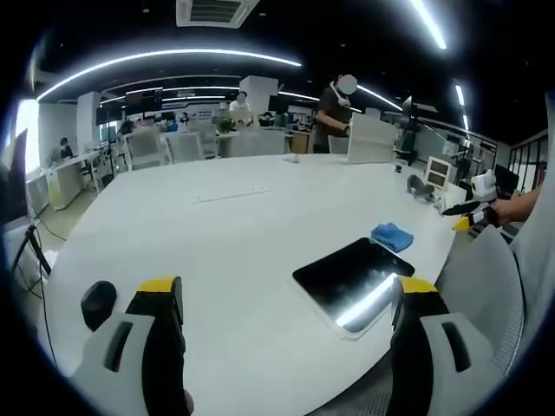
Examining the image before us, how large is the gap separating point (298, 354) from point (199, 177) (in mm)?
911

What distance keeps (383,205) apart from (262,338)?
674mm

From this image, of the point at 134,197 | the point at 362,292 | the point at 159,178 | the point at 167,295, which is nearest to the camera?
the point at 167,295

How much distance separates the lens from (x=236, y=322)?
228 millimetres

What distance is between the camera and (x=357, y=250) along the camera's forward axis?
1.336ft

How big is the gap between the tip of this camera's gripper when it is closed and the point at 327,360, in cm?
17.3

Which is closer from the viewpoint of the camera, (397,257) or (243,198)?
(397,257)

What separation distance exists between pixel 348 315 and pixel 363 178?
93.9 cm

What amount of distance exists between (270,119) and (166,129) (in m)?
2.79

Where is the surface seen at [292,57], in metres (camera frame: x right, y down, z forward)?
(0.155, -3.589, 3.333)

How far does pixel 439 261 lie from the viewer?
14.17 inches

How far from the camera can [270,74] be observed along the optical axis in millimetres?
4179

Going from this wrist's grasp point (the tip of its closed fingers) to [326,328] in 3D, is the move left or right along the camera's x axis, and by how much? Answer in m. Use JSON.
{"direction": "right", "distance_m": 0.063}

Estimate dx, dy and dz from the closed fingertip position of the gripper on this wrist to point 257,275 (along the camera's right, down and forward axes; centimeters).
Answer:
(-5.1, 7.8, 20.4)

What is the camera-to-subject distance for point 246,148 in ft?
6.90

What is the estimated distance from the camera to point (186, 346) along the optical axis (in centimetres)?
17.2

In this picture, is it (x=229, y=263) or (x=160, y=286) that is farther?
(x=229, y=263)

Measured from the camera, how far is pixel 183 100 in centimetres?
411.0

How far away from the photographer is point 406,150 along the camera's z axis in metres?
1.88

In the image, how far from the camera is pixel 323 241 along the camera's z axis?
447 millimetres

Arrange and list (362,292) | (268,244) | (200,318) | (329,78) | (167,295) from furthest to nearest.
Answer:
(329,78)
(268,244)
(362,292)
(200,318)
(167,295)

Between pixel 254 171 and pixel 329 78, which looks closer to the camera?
pixel 254 171

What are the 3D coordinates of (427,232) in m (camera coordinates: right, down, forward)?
(0.495, 0.089, 0.498)

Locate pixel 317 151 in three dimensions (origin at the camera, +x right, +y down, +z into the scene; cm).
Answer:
(32.9, -58.2, 183.5)

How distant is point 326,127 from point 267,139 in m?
0.70

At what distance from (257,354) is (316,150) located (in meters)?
1.88

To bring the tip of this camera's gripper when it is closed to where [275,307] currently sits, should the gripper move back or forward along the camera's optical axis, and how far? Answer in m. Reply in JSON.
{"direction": "forward", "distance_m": 0.139}
